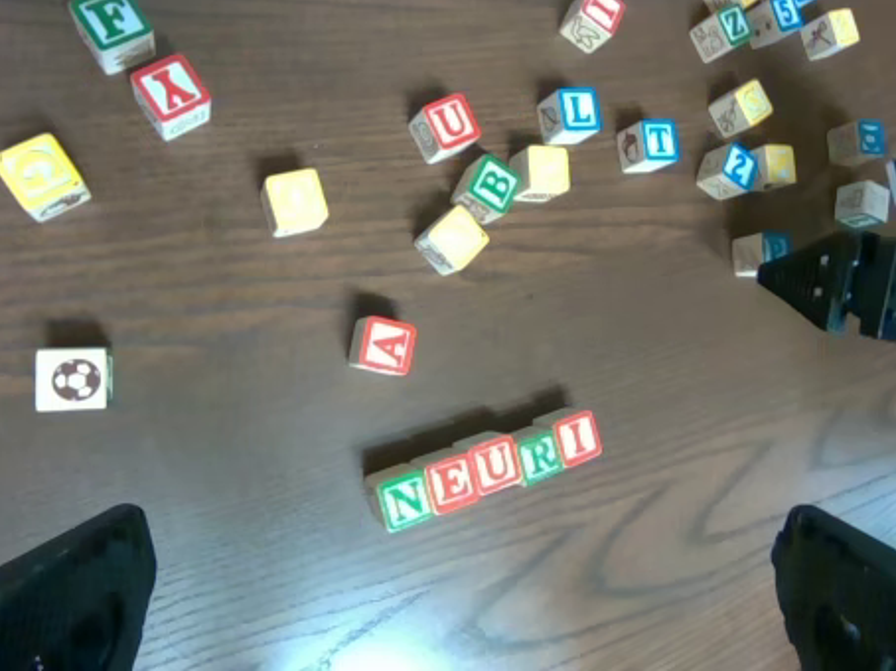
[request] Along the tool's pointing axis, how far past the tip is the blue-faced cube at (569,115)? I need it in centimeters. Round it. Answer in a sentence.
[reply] Along where the gripper points, the separation between its tips and the blue-faced cube at (569,115) is 38 cm.
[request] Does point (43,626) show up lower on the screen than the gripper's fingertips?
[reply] Yes.
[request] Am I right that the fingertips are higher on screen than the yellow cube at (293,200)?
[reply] No.
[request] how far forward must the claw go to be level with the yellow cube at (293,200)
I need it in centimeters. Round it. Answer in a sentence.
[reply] Counting only the direction the gripper points, the yellow cube at (293,200) is ahead of the jaw tips by 29 cm.
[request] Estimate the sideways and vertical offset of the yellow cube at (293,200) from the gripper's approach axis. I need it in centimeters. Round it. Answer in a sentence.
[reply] The alignment correction needed for the yellow cube at (293,200) in the gripper's frame is 9 cm left and 3 cm down.
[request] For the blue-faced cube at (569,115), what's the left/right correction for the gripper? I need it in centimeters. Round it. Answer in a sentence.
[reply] Laterally, the blue-faced cube at (569,115) lies away from the gripper tips by 8 cm right.
